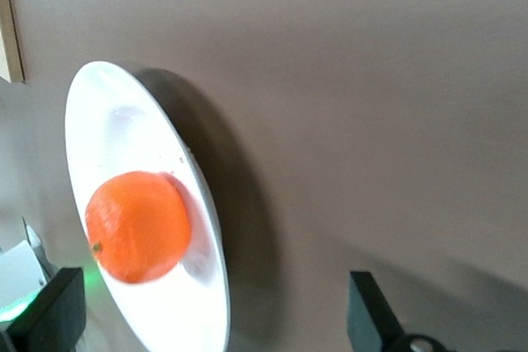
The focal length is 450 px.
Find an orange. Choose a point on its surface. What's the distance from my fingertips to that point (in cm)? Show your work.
Where the fingertips would meet: at (220, 280), depth ≈ 16.4 cm
Orange: at (139, 232), depth ≈ 26.9 cm
Ahead = object depth − fingertip depth = 26.9 − 16.4 = 10.5 cm
Right of the fingertips ≈ -5.5 cm
Down from the fingertips ≈ 0.9 cm
Total distance = √(ahead² + right² + down²) = √(10.5² + (-5.5)² + 0.9²) = 11.9 cm
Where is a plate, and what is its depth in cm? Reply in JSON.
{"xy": [122, 132], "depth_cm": 32.9}
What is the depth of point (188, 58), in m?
0.266
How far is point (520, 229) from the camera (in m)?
0.141
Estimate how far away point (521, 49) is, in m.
0.129
